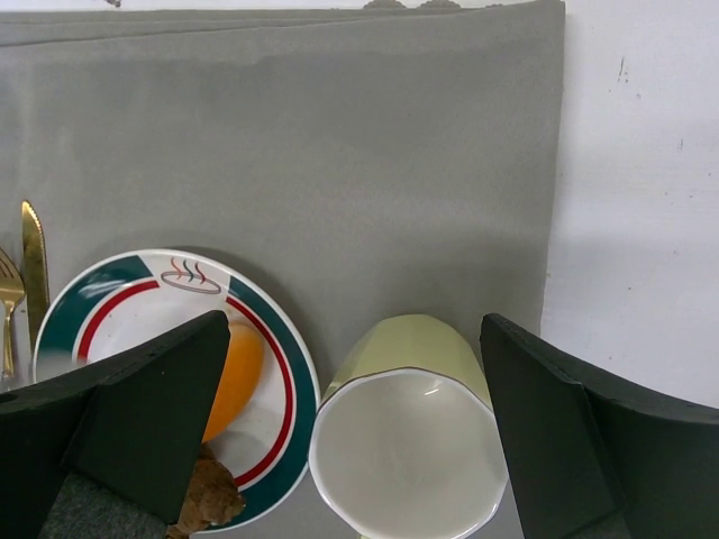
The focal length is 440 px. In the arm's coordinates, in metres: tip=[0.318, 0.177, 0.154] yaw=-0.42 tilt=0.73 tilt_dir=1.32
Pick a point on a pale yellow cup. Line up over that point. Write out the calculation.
Pale yellow cup: pixel (408, 465)
Going straight down, the gripper lands at: (392, 266)
Error right in the image ~ 0.016 m
Error up in the image ~ -0.088 m
Image right, in the arm's axes = (cos(yaw), sin(yaw)) = (cos(-0.42), sin(-0.42)) = (0.913, -0.408)
Image up, in the arm's axes = (-sin(yaw), cos(yaw)) = (0.408, 0.913)
Move = error right * image right + error up * image up = 0.016 * (0.913, -0.408) + (-0.088) * (0.408, 0.913) = (-0.021, -0.087) m
New position = tip + move = (0.318, 0.177) + (-0.021, -0.087) = (0.297, 0.090) m
Length of the move = sqrt((-0.021)**2 + (-0.087)**2) = 0.089 m
Lined up to begin with (within 0.02 m)? 0.089 >= 0.02, so no
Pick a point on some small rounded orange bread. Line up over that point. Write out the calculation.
Small rounded orange bread: pixel (243, 364)
Going straight down, the gripper lands at: (392, 266)
Error right in the image ~ -0.088 m
Error up in the image ~ -0.058 m
Image right, in the arm's axes = (cos(yaw), sin(yaw)) = (cos(-0.42), sin(-0.42)) = (0.913, -0.408)
Image up, in the arm's axes = (-sin(yaw), cos(yaw)) = (0.408, 0.913)
Move = error right * image right + error up * image up = -0.088 * (0.913, -0.408) + (-0.058) * (0.408, 0.913) = (-0.104, -0.017) m
New position = tip + move = (0.318, 0.177) + (-0.104, -0.017) = (0.214, 0.160) m
Length of the move = sqrt((-0.104)**2 + (-0.017)**2) = 0.105 m
Lined up to begin with (within 0.02 m)? 0.105 >= 0.02, so no
